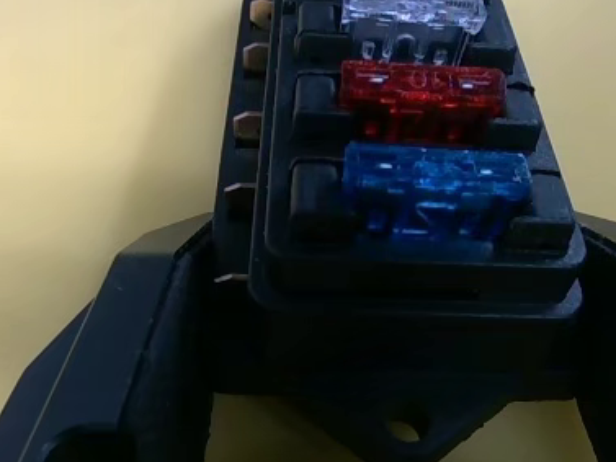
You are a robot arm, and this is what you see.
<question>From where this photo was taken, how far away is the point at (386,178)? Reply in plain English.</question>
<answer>In camera coordinates, the point at (386,178) has a depth of 7.0 centimeters.</answer>
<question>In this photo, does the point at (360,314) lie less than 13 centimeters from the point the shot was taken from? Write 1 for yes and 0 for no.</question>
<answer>1</answer>
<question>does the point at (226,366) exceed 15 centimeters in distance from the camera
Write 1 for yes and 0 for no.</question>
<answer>0</answer>
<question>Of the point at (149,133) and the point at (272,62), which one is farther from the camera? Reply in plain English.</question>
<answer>Of the point at (272,62) and the point at (149,133), the one farther from the camera is the point at (149,133).</answer>
